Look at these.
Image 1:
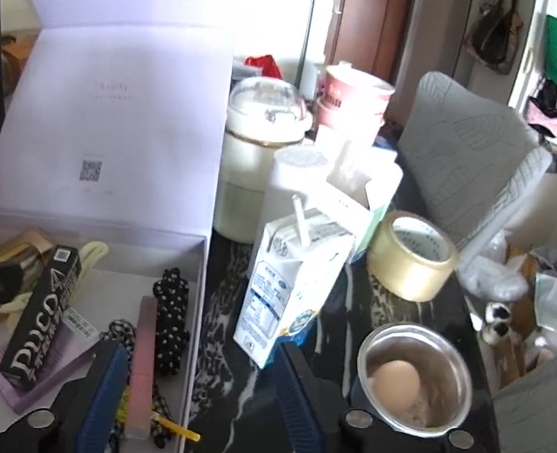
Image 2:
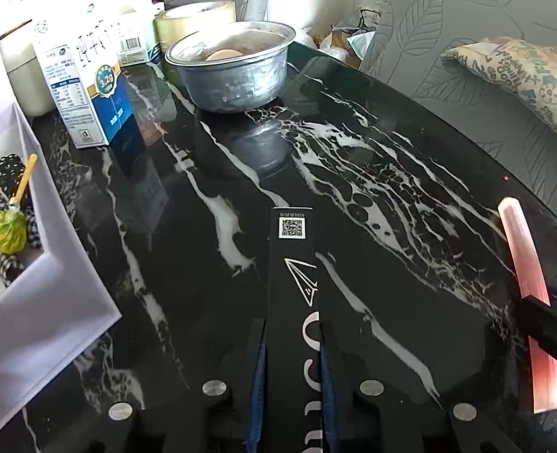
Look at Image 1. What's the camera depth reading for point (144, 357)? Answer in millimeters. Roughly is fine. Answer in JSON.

{"result_mm": 207}

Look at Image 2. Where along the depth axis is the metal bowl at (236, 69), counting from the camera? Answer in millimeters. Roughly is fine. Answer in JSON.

{"result_mm": 182}

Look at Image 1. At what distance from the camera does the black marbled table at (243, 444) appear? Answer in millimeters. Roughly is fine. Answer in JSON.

{"result_mm": 217}

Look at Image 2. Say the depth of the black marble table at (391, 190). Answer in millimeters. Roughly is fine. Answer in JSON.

{"result_mm": 177}

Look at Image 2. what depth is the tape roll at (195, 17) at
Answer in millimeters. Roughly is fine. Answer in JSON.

{"result_mm": 289}

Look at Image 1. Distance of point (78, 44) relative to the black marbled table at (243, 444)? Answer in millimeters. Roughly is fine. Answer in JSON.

{"result_mm": 403}

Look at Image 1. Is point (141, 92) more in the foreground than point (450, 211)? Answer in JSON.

{"result": true}

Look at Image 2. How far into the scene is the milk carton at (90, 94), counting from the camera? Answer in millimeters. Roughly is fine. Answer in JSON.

{"result_mm": 177}

